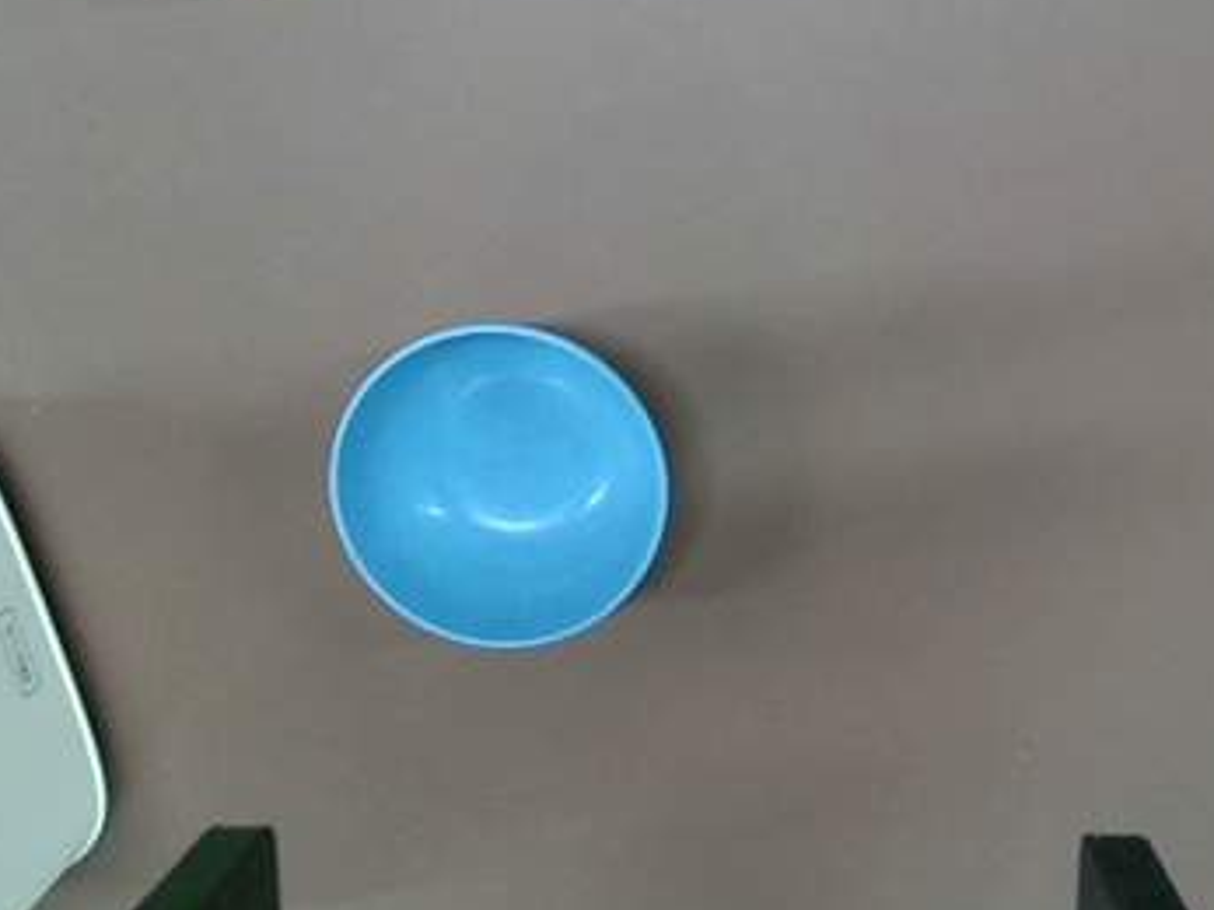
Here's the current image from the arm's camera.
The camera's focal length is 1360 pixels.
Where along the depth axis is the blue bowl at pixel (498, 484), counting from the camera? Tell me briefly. 0.587 m or so.
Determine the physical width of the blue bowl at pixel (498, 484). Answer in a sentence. I'd estimate 0.136 m.
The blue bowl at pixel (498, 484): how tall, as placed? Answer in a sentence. It's 0.044 m tall.
